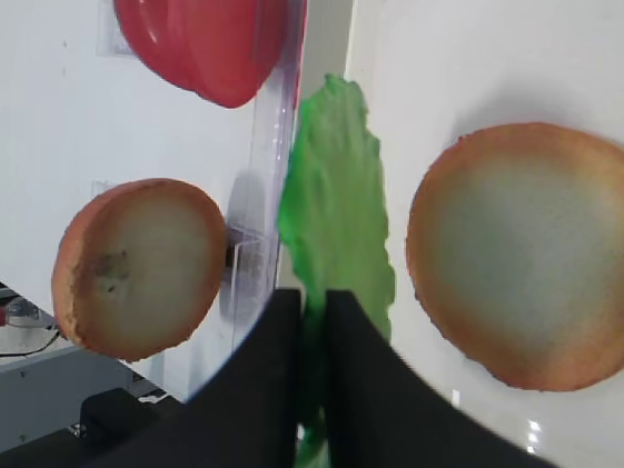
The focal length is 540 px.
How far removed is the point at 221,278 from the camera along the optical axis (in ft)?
1.033

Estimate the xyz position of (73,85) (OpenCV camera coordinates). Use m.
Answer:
(-0.179, -0.112, 0.408)

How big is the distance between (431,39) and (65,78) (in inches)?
11.94

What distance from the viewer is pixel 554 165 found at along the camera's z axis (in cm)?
19.2

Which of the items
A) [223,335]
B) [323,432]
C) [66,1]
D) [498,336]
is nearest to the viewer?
[323,432]

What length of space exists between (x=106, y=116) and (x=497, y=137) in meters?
0.288

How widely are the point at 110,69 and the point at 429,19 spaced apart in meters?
0.242

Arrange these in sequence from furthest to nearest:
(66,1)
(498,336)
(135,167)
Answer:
1. (66,1)
2. (135,167)
3. (498,336)

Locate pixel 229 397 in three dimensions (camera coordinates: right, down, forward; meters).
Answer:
(-0.011, 0.023, 0.077)

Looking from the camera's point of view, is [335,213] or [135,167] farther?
[135,167]

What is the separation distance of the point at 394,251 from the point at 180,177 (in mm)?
160

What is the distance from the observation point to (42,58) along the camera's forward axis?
1.415 ft

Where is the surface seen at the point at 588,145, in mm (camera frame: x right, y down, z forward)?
(96, -31, 188)

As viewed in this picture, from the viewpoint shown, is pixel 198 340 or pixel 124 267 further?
pixel 198 340

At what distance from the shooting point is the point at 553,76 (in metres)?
0.204

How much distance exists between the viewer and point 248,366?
0.282 feet

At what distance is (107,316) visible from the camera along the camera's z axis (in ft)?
0.855

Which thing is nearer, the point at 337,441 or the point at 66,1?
the point at 337,441

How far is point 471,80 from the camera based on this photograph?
22.4 centimetres

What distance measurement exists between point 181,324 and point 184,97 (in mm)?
139

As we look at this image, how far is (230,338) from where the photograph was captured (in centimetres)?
33.1

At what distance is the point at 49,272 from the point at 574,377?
0.412 meters

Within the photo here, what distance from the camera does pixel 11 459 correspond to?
0.422 m
